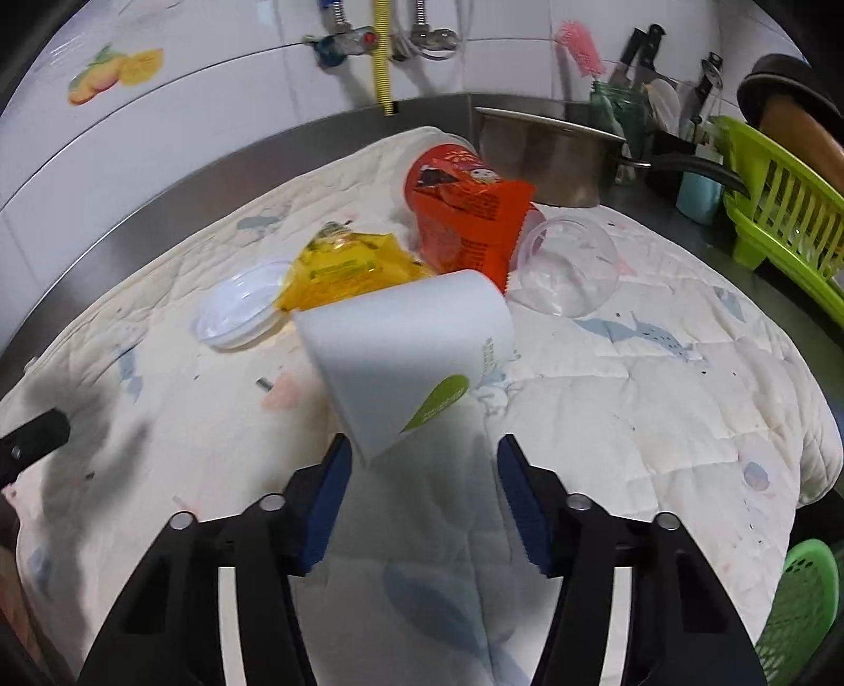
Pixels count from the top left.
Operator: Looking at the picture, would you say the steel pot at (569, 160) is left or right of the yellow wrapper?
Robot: right
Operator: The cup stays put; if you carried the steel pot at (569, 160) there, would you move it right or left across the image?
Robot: left
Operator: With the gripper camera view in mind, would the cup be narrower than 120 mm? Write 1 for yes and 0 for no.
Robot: 1
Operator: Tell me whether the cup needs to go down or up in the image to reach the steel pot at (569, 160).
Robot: up
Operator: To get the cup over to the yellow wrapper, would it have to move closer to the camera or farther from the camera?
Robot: farther
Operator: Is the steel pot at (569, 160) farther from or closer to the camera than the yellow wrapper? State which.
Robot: farther
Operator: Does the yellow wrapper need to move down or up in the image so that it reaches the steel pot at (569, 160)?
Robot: up
